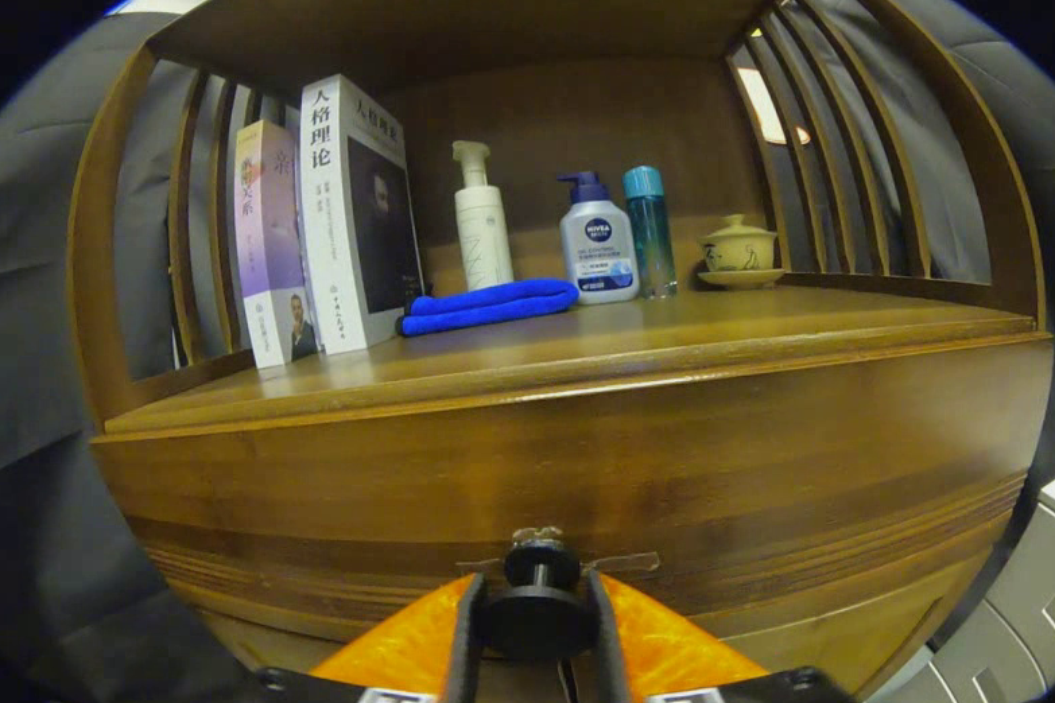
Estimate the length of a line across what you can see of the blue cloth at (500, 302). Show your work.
Physical size ≈ 13.3 cm
Edges: (399, 320), (577, 290)
Size in pixels = √((577 - 399)² + (320 - 290)²) = 181 px
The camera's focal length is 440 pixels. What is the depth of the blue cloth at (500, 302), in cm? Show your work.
Depth = focal length · physical size / size in pixels = 440 · 13.3 / 181 = 32.3 cm
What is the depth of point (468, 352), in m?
0.186
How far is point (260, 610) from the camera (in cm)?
16.9
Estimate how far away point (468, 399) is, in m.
0.140
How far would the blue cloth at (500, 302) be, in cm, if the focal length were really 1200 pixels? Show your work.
Depth = focal length · physical size / size in pixels = 1200 · 13.3 / 181 = 88.2 cm
